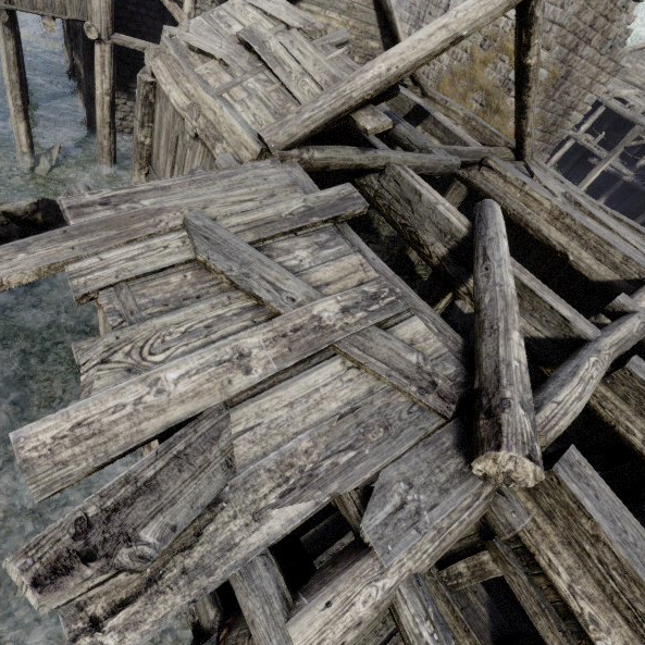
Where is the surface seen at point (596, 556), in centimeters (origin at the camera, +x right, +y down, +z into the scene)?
(217, 185, 283)

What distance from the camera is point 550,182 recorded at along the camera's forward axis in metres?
9.42

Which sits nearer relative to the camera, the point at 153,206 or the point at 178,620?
the point at 153,206

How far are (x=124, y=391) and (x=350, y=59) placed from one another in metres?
6.35

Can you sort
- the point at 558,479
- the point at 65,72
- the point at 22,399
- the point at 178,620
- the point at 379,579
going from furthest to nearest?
the point at 65,72
the point at 22,399
the point at 178,620
the point at 558,479
the point at 379,579

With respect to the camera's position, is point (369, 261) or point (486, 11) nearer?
point (369, 261)

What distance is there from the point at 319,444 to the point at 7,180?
14216mm

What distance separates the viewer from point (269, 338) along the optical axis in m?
3.01

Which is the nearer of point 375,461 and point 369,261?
point 375,461

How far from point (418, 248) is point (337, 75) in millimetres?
3163

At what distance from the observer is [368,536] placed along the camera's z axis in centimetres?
237

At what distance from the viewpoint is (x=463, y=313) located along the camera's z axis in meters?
11.0

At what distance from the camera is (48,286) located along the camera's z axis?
351 inches

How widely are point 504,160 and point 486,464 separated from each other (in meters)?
9.79

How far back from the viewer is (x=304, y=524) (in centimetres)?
538

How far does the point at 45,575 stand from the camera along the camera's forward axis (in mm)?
1654

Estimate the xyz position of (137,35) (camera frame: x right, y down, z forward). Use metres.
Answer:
(-6.47, -10.04, 11.86)

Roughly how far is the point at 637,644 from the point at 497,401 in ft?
6.98

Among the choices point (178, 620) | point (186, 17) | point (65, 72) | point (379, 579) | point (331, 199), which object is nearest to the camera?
point (379, 579)

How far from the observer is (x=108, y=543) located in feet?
6.06

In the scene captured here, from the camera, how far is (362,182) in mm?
6651

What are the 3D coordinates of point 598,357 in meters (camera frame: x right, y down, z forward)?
(3.25, 0.41, 4.16)

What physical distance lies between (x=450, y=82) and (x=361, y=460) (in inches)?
786
